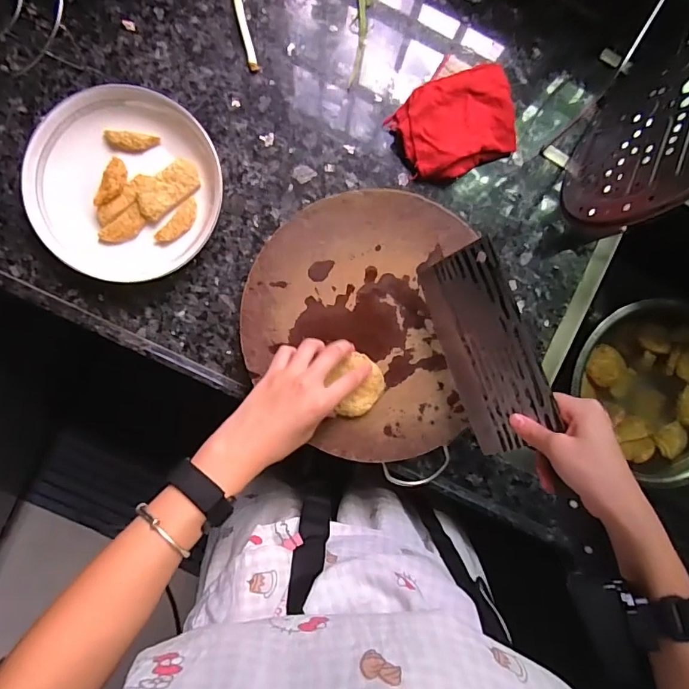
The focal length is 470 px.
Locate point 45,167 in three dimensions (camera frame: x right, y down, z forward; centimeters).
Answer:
(-31.3, -18.6, 49.4)

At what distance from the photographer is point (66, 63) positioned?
514mm

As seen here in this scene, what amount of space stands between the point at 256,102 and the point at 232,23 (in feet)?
0.295

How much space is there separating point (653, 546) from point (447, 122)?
1.437 feet

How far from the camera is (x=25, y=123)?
1.694 feet

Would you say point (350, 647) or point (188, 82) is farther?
point (188, 82)

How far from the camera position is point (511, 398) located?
431mm

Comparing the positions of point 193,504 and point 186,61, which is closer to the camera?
point 193,504

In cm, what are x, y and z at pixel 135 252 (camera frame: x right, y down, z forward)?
(-23.0, -10.1, 51.8)

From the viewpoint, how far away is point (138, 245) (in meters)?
0.524

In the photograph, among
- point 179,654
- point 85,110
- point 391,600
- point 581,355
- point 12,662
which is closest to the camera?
point 179,654

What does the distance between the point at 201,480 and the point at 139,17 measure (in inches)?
19.78

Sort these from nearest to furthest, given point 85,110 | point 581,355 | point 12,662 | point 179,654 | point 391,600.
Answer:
point 179,654 < point 12,662 < point 391,600 < point 85,110 < point 581,355

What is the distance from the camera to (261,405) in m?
0.417

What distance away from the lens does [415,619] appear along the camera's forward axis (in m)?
0.295

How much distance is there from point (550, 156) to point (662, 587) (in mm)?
445

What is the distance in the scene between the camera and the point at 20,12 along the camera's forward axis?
49.3cm

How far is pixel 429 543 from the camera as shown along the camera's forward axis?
52.6 cm

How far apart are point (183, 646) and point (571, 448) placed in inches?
11.92

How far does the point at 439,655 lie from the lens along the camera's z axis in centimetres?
25.9

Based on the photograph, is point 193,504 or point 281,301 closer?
point 193,504

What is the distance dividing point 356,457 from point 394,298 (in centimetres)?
17.5

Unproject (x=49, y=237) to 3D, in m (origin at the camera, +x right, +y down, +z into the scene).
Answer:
(-0.313, -0.113, 0.499)
